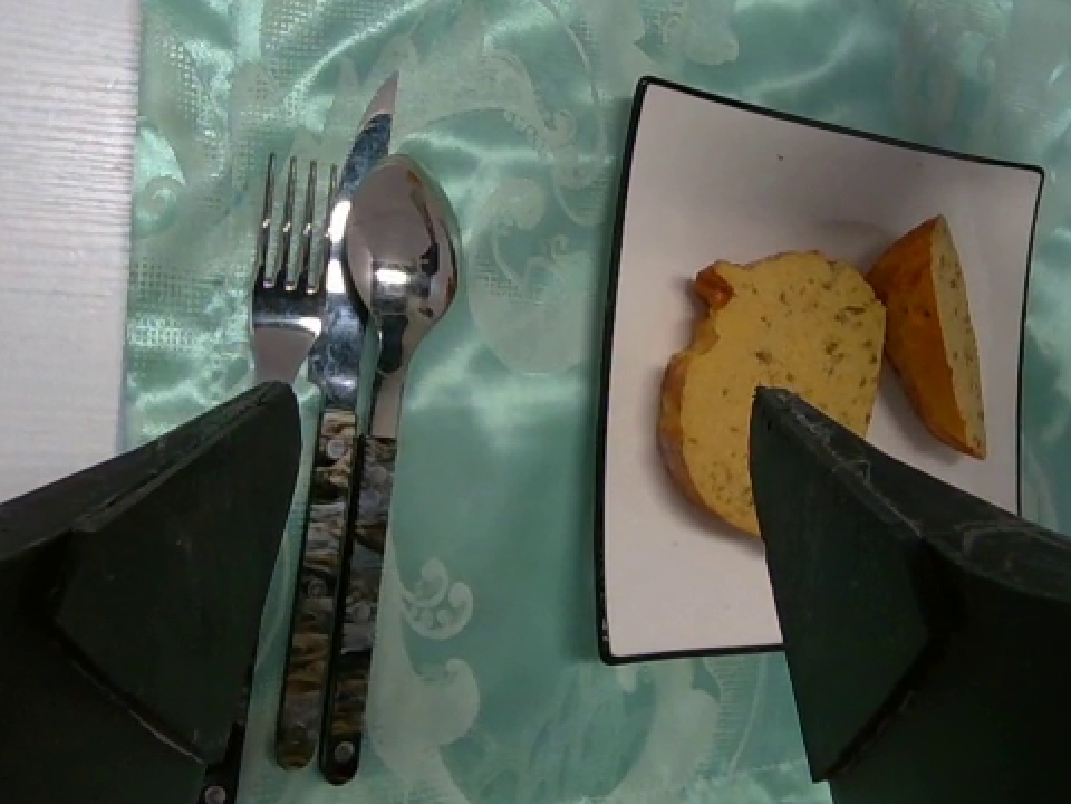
**Is the bread slice at x=918, y=278 wider than 19 millimeters in width? True or false?**
true

**The camera is staying still. Which way should the bread slice at x=918, y=278 move so it's centred from side to side in the photo?**
left

